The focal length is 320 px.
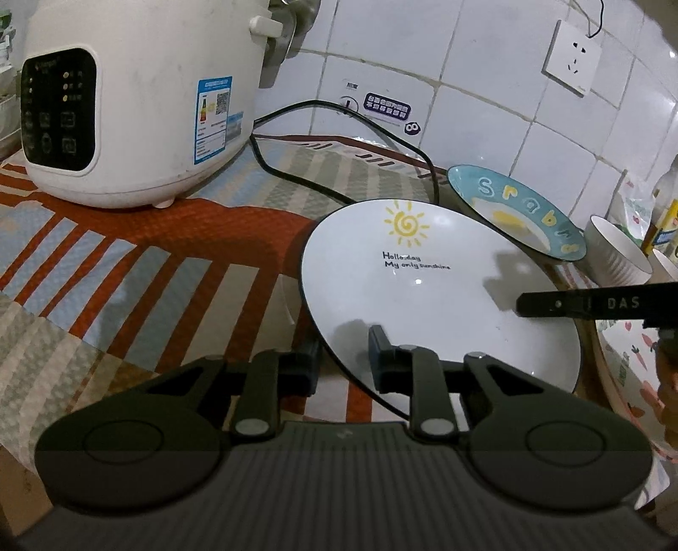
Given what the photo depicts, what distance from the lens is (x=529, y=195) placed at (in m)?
0.40

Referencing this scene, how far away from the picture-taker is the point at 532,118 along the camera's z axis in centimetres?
36.4

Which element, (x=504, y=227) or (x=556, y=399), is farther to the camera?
(x=504, y=227)

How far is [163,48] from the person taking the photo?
141 millimetres

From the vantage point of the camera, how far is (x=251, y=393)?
0.07 metres

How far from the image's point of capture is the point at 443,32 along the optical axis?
311 millimetres

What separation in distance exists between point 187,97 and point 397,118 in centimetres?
29.6

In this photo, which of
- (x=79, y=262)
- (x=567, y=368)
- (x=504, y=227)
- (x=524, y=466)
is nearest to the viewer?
(x=524, y=466)

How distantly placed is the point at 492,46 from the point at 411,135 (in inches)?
6.99

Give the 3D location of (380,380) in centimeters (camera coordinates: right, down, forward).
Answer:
(1.3, 4.0, 10.2)

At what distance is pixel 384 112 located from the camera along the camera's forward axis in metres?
0.39

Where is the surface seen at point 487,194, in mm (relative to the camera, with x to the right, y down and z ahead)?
(200, -93, 395)

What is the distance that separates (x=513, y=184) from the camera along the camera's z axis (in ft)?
1.33

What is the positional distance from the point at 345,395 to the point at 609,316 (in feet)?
0.52

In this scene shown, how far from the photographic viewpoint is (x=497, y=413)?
0.06 metres

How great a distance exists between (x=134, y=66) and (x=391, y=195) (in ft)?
0.89

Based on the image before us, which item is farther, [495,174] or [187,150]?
[495,174]

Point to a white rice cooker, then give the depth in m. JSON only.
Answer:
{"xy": [136, 102], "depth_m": 0.151}
